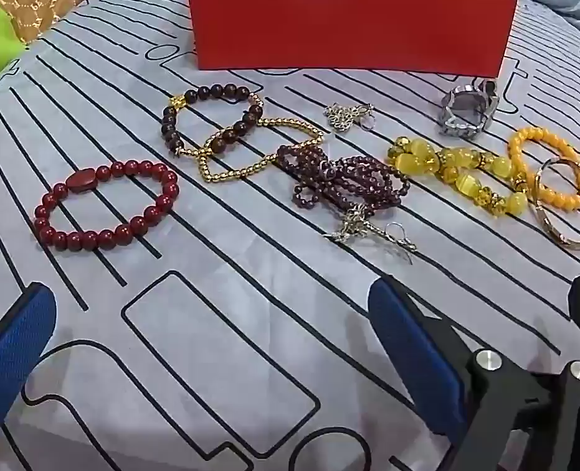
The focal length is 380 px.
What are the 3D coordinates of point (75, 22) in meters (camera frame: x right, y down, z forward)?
(-0.209, -0.211, 0.294)

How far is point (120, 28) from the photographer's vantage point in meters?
0.279

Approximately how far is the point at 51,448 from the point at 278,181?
0.488 feet

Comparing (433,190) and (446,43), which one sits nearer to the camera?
(433,190)

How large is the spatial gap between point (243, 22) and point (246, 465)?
0.750 ft

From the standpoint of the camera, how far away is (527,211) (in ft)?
0.571

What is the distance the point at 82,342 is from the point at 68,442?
0.131 feet

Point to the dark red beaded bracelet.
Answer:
(104, 207)

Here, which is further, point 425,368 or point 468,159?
point 468,159

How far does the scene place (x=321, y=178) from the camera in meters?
0.173

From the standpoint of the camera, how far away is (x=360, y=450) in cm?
11.0

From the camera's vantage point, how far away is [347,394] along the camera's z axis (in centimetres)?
12.2

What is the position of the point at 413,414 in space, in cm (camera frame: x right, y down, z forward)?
(4.4, 6.2, 11.7)

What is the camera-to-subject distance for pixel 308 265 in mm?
153

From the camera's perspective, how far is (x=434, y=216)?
0.171 m

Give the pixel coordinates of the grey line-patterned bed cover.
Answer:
(208, 387)

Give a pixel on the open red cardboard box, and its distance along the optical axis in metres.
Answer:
(344, 27), 0.215 metres

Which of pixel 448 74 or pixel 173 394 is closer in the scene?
pixel 173 394

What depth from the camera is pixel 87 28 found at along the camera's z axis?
28.2 cm

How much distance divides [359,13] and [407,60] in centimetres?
5.0
